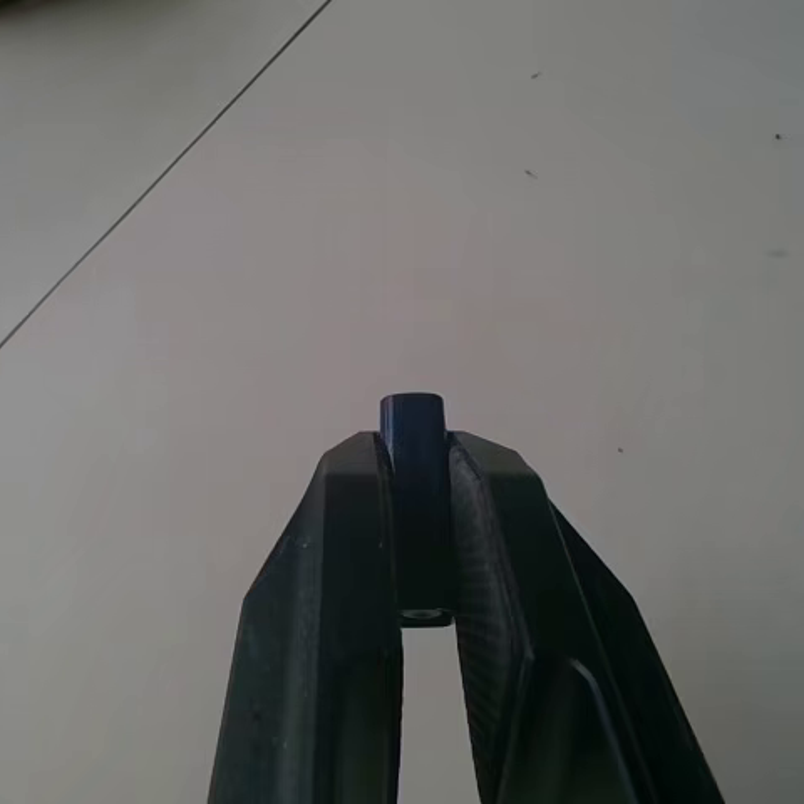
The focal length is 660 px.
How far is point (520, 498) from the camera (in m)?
0.073
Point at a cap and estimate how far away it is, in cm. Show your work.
Pixel: (414, 434)
Edge pixels: (409, 394), (432, 626)
Apparent size = sqrt((432 - 409)**2 + (626 - 394)**2) = 233 px
Actual size ~ 3.3 cm
Depth = focal length * actual size / apparent size = 660 * 3.3 / 233 = 9.3 cm
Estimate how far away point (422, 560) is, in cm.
8.3
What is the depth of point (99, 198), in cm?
23.8
